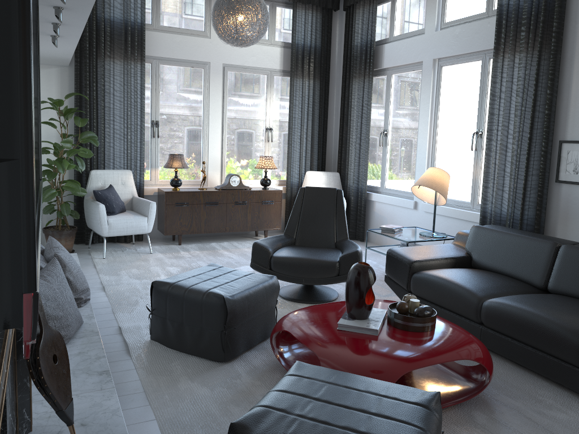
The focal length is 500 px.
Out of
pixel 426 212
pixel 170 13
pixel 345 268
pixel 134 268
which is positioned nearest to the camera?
pixel 345 268

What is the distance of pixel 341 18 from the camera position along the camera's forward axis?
21.7 feet

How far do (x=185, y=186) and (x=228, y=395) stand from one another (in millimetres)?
3876

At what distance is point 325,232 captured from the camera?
415 centimetres

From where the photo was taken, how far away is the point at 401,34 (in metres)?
5.61

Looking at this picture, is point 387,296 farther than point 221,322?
Yes

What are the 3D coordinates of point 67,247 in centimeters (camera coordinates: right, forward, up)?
(-218, 490, -50)

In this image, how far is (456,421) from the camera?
2199 millimetres

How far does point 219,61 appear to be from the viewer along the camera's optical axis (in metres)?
5.97

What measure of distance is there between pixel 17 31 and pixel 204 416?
2.07 m

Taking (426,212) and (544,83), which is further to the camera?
(426,212)

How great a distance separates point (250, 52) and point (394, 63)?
174cm

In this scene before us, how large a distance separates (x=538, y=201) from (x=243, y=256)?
2774mm

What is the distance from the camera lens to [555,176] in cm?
391

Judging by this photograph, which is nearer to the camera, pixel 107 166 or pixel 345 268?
pixel 345 268

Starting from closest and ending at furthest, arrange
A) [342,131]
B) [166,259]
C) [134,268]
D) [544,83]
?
[544,83], [134,268], [166,259], [342,131]

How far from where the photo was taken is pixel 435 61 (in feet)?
16.8

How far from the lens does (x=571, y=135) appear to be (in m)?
3.79

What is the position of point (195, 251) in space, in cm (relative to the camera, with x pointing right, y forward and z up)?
(-98, 527, -58)

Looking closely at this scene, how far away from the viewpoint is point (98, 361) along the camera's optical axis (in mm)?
2334

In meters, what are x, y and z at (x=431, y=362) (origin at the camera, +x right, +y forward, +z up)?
(0.62, 2.18, -0.72)

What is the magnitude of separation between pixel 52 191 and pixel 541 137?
4.27m

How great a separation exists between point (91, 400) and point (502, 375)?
6.67 ft
